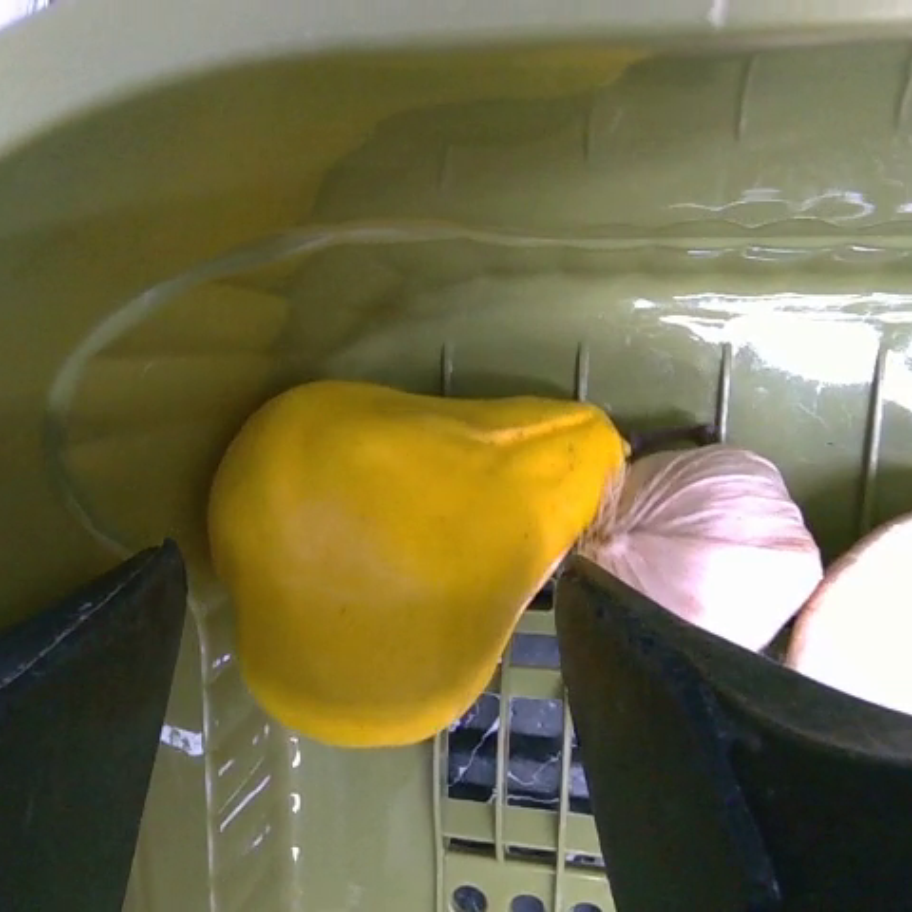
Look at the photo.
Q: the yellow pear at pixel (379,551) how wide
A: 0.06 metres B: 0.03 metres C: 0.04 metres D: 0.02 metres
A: A: 0.06 metres
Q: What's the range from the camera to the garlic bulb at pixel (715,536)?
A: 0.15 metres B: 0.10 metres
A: A: 0.15 metres
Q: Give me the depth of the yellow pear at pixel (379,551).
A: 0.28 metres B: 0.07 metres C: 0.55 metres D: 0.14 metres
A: D: 0.14 metres
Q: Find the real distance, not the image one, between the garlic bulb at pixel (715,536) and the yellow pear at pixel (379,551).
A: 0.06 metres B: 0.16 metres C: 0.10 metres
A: A: 0.06 metres
